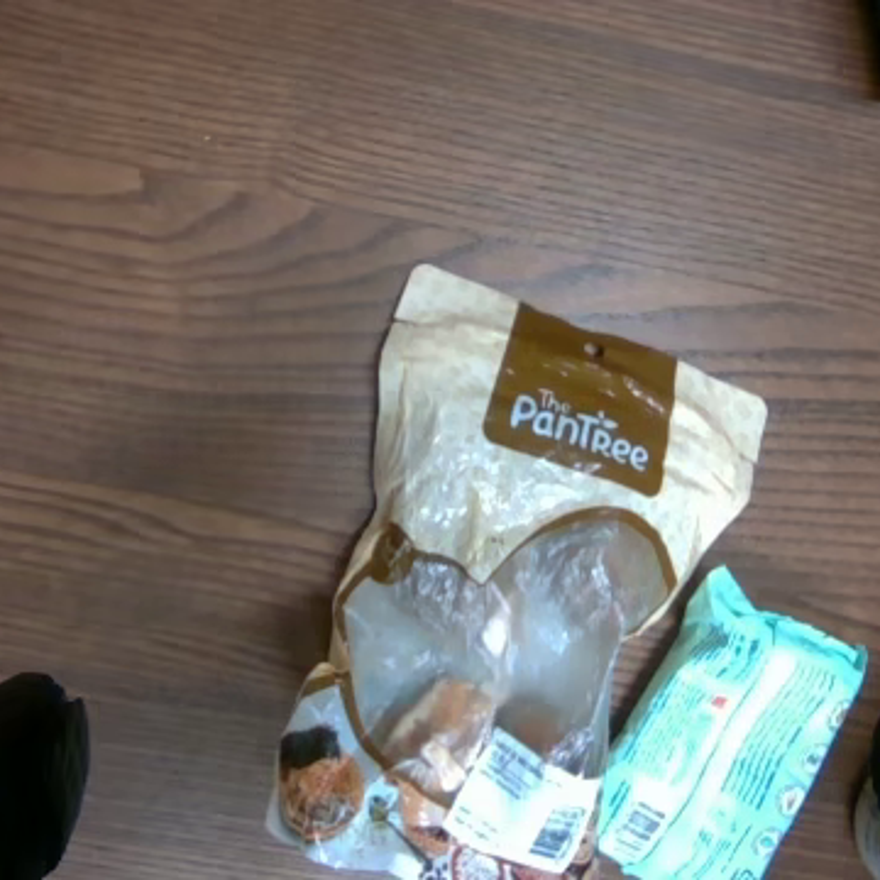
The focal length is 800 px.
The teal packet at (727,737) would end up on which side, left or right, if the picture were turned through 180°?

left

Hooking the teal packet at (727,737) and towing it leftward across the picture would take it which way, toward the centre or away from the centre?

toward the centre

